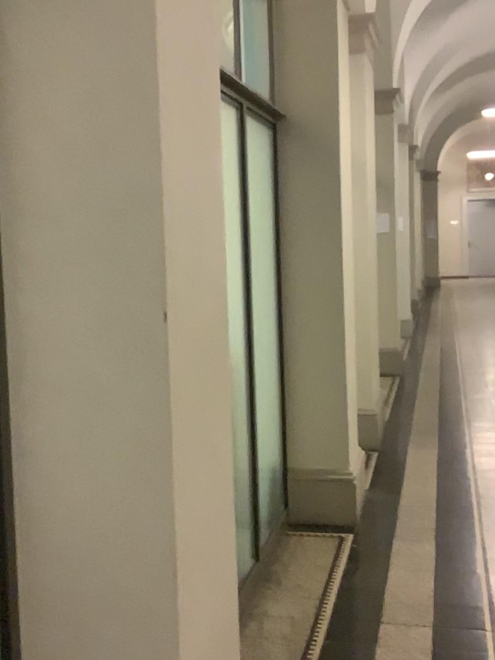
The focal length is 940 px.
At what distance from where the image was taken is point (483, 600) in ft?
12.9

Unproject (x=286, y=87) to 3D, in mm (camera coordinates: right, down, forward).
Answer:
(195, -1240, 4755)

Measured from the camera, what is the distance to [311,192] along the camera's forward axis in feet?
16.3

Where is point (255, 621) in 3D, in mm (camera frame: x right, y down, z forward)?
(29, 1161, 3779)

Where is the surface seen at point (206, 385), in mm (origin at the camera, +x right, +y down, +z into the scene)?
(-86, 116, 1977)

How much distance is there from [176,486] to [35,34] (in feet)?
2.97

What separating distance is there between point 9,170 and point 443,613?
278 cm

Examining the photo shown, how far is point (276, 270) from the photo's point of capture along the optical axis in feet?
15.9

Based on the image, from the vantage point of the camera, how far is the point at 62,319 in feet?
5.94

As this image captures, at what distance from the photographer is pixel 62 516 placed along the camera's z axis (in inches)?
73.2

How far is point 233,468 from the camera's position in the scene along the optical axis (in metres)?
2.75

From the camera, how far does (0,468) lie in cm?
188

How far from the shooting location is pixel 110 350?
1.80 metres

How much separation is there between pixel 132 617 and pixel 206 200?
32.9 inches

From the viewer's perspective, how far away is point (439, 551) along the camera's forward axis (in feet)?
14.6
